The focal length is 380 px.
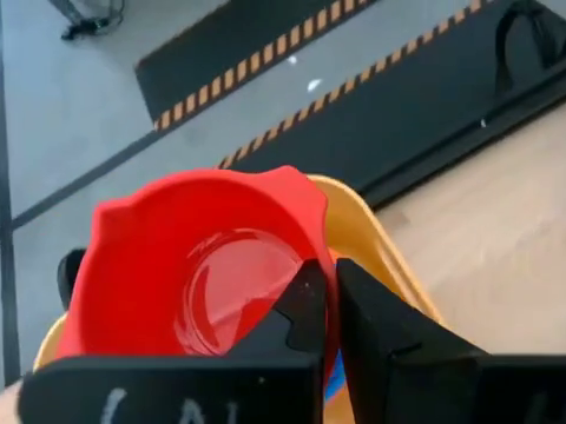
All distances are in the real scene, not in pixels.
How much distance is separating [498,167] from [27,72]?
2541 millimetres

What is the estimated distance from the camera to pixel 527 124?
0.245m

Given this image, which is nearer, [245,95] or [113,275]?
[113,275]

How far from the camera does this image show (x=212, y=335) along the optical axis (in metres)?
0.126

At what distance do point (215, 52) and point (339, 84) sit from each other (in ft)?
2.021

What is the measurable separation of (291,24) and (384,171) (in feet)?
5.020

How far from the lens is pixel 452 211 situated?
0.239 m

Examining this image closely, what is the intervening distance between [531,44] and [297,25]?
146.0 centimetres

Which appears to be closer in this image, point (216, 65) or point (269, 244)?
point (269, 244)

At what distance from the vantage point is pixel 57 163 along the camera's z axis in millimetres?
1717

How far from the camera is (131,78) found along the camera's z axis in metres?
1.787

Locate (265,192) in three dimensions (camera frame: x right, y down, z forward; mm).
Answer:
(-5, -5, 105)

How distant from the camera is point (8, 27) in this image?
2418 millimetres

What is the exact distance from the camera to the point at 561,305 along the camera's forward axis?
200mm

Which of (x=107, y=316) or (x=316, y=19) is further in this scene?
(x=316, y=19)

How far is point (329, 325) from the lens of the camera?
0.092 metres

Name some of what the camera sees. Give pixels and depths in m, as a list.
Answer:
- red cup (193, 277): 0.131 m

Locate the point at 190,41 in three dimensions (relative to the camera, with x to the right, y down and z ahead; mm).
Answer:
(-421, -776, 1747)
